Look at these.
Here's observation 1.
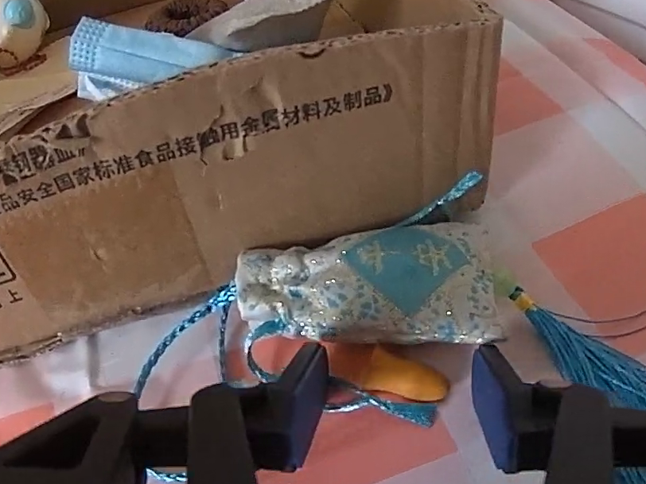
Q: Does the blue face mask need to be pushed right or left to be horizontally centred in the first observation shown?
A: right
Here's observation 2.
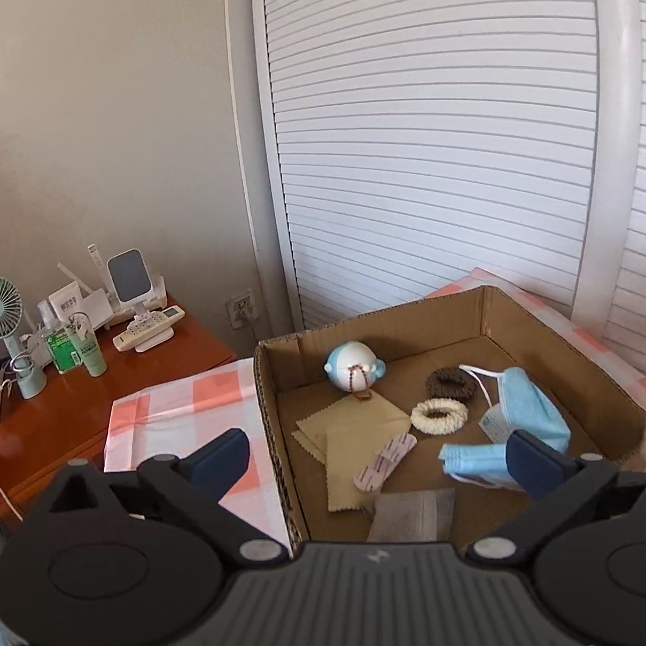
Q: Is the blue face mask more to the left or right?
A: right
